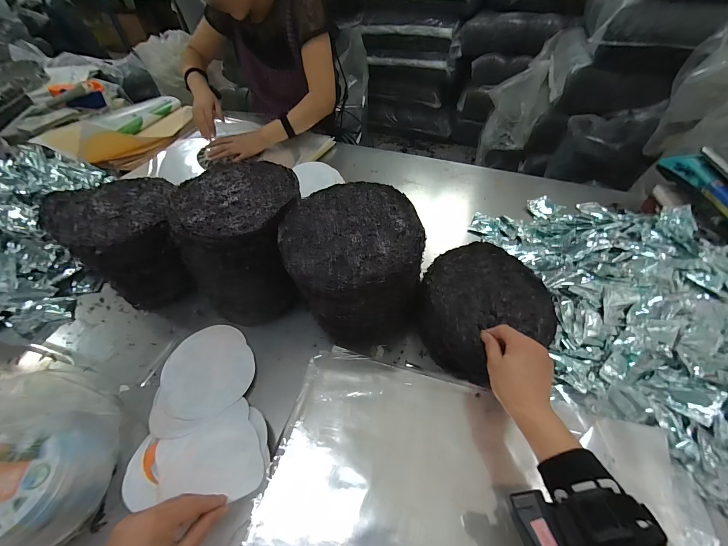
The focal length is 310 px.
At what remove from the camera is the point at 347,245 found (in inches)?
17.66

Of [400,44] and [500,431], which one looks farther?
[400,44]

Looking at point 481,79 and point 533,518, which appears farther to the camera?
point 481,79

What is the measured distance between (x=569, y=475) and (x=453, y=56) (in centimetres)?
242.6

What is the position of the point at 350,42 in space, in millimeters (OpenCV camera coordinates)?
(-83, -1455, 1979)

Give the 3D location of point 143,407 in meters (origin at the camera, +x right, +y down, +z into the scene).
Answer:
(-0.358, 0.219, 0.508)

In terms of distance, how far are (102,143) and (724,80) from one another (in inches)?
71.14

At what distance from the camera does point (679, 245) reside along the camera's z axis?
54.2cm

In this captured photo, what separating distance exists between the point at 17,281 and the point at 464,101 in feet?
8.099

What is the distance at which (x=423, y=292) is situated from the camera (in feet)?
1.645

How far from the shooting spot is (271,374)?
0.527 metres

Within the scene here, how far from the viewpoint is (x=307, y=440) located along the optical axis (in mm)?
428

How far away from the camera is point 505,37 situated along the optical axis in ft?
6.326

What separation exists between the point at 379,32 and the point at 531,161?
1414 millimetres

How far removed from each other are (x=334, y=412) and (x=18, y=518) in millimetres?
351

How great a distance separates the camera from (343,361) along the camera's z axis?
507 millimetres

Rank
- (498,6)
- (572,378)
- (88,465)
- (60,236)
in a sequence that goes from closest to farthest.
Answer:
(88,465)
(572,378)
(60,236)
(498,6)

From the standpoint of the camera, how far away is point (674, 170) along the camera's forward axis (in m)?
0.691

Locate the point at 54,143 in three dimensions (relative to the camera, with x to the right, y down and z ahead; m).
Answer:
(-1.016, -0.426, 1.026)

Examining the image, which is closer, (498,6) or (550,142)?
(550,142)

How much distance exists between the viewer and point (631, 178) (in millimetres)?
1265

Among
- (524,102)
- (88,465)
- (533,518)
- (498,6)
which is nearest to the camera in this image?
(533,518)

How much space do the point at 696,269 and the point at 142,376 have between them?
37.38 inches
